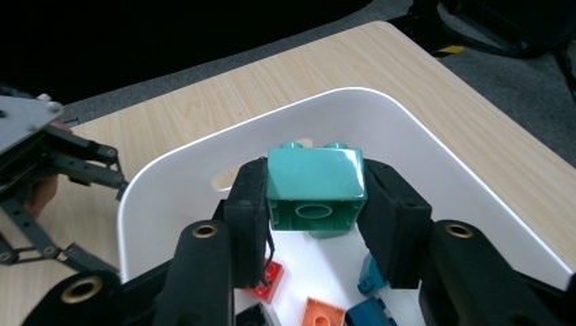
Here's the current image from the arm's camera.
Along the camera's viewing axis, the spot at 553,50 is 53.5 inches out.
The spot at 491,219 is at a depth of 6.2 inches.
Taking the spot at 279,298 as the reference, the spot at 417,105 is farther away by 4.9 inches.
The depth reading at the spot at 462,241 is 2.5 inches.
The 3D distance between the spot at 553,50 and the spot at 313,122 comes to 68.5 inches.
